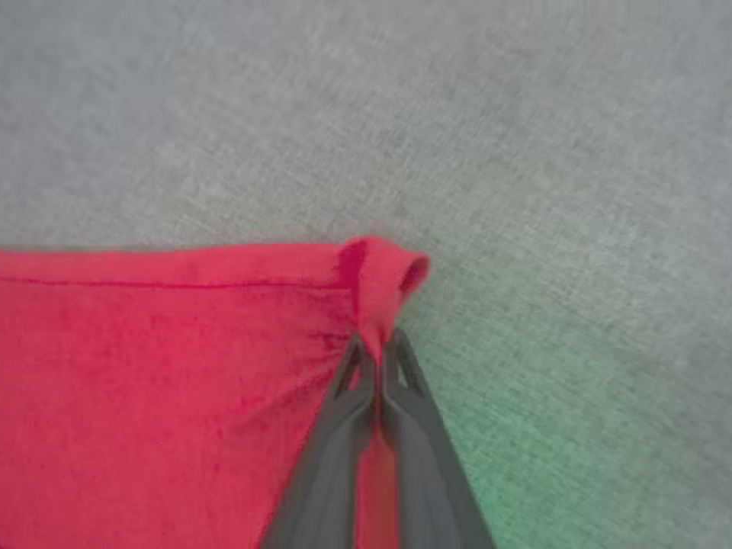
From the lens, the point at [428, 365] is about 12.1 centimetres away.
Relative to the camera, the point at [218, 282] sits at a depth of 10.9 centimetres.
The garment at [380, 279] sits 10.0 centimetres from the camera.
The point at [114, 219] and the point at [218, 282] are 4.8 centimetres apart.
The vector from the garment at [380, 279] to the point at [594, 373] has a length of 8.1 centimetres.
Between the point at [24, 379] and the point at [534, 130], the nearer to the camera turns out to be the point at [24, 379].
